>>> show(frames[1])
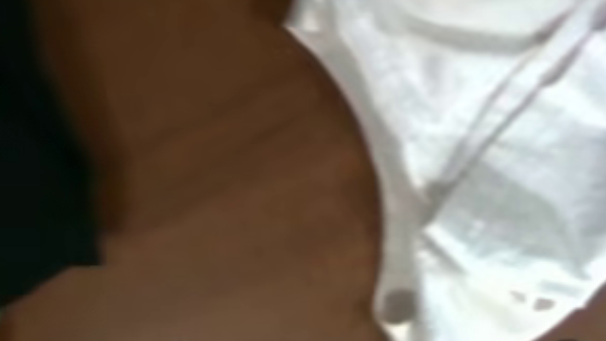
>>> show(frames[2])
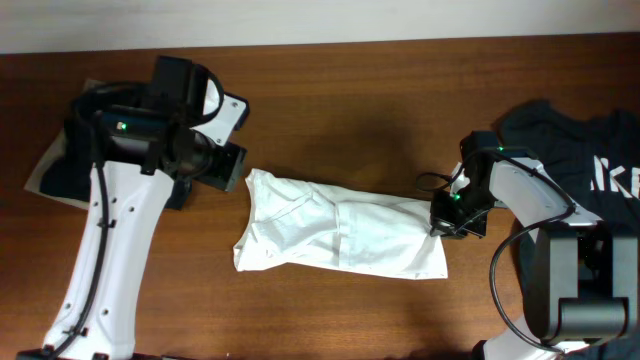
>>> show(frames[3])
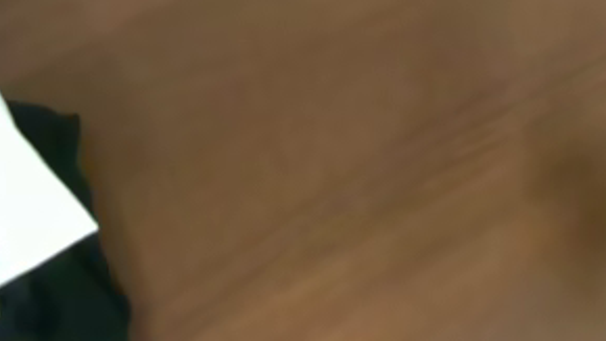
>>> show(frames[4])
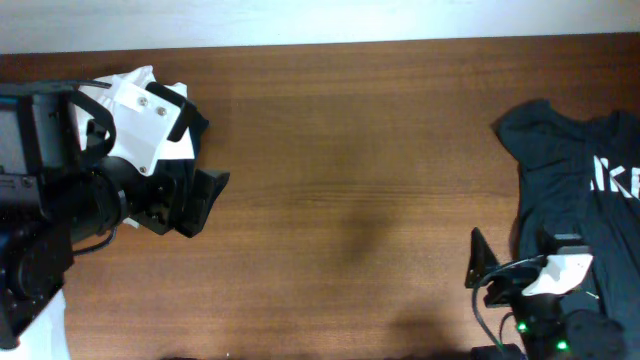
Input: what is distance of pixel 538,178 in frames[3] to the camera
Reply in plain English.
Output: It's 54 cm away.
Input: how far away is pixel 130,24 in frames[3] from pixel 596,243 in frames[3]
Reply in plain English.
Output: I'd say 44 cm.
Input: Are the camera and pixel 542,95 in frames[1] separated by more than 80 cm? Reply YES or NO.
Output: NO
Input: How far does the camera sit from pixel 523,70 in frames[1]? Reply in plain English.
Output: It's 32 cm away.
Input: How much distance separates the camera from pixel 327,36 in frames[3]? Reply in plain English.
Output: Around 60 cm.
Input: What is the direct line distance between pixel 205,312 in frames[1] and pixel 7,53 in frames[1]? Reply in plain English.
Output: Close to 16 cm.
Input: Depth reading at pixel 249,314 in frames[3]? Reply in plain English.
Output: The camera is 53 cm from pixel 249,314 in frames[3].
